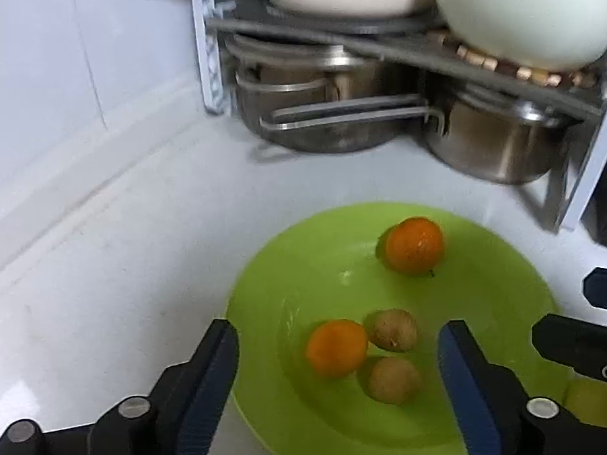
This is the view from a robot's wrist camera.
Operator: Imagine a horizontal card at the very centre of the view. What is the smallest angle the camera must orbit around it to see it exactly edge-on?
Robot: 44°.
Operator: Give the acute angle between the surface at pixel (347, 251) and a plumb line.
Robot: 70°.
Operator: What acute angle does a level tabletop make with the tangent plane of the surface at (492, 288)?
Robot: 22°.
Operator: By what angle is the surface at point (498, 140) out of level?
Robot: 86°.
